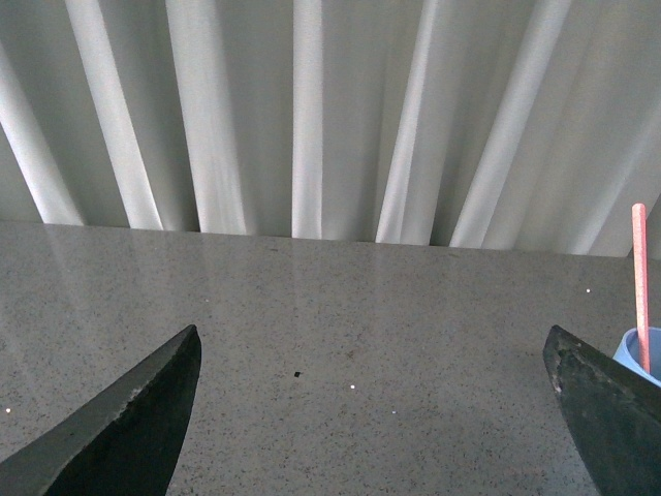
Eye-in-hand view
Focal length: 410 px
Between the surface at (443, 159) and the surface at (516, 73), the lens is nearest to the surface at (516, 73).
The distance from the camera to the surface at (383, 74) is 56.1cm.
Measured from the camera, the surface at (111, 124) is 58.2cm away.
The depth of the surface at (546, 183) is 62.0cm.
